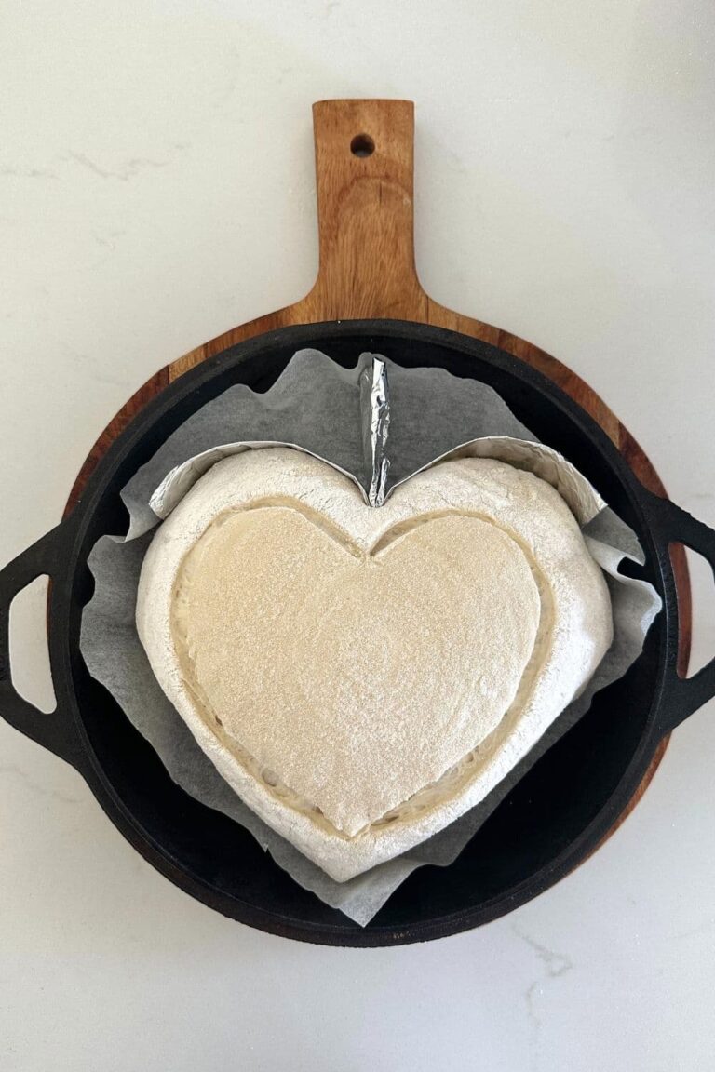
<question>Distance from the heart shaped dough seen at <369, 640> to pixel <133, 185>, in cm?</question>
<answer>I get 30.1cm.</answer>
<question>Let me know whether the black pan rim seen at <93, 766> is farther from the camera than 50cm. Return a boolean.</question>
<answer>True</answer>
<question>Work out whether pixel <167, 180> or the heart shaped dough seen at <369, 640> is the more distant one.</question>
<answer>Pixel <167, 180> is further away.</answer>
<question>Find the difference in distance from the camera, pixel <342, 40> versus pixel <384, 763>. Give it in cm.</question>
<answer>13.0cm more distance.</answer>
